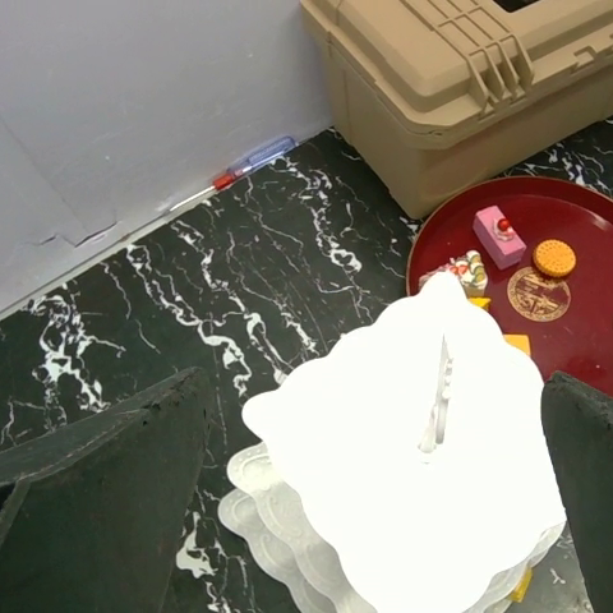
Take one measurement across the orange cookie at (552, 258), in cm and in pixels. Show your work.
Real span ≈ 4.7 cm
Edges: (534, 258), (575, 258)
Span in the image = 575 − 534 = 41 px
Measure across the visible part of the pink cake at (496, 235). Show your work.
Real span ≈ 7.4 cm
Edges: (479, 211), (516, 263)
Span in the image = √((516 − 479)² + (263 − 211)²) = 64 px
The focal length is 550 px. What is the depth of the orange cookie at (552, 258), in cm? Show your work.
Depth = focal length × real span ÷ span in the image = 550 × 4.7 ÷ 41 = 63.0 cm
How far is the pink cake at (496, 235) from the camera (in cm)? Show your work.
Depth = focal length × real span ÷ span in the image = 550 × 7.4 ÷ 64 = 63.6 cm
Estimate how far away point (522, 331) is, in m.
0.605
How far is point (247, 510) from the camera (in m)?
0.501
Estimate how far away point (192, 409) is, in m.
0.134
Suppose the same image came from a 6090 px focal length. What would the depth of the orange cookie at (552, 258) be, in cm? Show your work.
Depth = focal length × real span ÷ span in the image = 6090 × 4.7 ÷ 41 = 698.1 cm
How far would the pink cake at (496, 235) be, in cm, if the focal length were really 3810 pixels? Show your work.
Depth = focal length × real span ÷ span in the image = 3810 × 7.4 ÷ 64 = 440.5 cm
